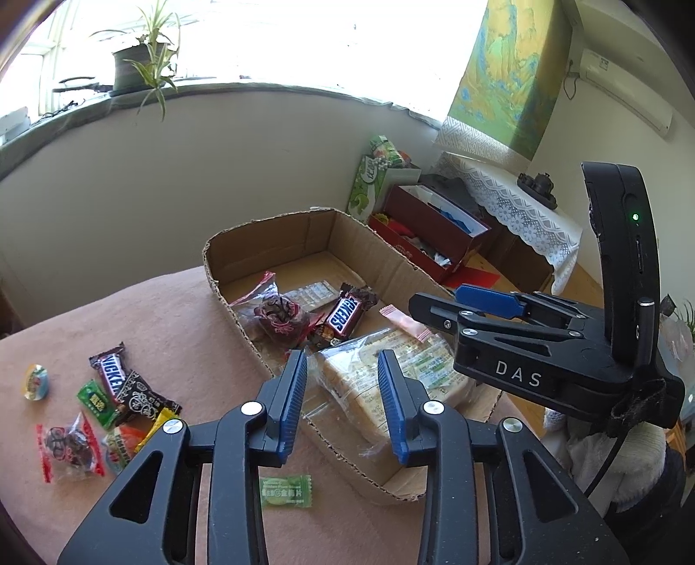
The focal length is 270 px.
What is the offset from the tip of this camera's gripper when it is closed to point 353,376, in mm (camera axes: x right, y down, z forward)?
(7, 27, 50)

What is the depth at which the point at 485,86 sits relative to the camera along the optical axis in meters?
0.80

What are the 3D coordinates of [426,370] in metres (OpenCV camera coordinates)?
(0.066, 0.065, 0.199)

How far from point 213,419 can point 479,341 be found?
189 mm

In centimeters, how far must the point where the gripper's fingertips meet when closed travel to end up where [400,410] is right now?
5.6

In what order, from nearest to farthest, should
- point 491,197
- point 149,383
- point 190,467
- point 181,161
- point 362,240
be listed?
point 190,467 → point 149,383 → point 362,240 → point 181,161 → point 491,197

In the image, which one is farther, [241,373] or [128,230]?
[128,230]

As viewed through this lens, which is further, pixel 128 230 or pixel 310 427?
pixel 128 230

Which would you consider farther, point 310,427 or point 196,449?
point 310,427

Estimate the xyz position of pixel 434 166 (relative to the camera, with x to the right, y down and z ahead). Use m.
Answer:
(0.399, -0.535, 1.039)

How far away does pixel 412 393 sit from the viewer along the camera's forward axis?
8.7 cm

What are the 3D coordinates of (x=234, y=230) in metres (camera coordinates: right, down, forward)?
(-0.103, -0.056, 0.236)

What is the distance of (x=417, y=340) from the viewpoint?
0.22 m

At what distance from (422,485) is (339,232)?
0.28m

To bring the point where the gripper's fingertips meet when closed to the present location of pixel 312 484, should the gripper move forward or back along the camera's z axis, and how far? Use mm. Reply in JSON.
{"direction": "forward", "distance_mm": 23}

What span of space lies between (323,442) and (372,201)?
2.634 feet

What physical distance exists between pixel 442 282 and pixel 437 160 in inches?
24.22

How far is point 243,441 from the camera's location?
0.06m

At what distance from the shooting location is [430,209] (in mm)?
725

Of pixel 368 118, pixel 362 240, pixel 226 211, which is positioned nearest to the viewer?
pixel 362 240

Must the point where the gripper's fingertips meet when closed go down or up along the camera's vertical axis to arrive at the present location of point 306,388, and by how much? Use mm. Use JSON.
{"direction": "down", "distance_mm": 48}

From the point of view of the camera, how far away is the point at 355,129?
0.71 metres

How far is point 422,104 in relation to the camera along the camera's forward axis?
1.66 metres

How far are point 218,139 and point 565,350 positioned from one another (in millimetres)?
683

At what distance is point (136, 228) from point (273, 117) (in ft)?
1.43

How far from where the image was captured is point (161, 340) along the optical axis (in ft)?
0.66

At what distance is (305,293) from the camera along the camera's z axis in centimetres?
27.7
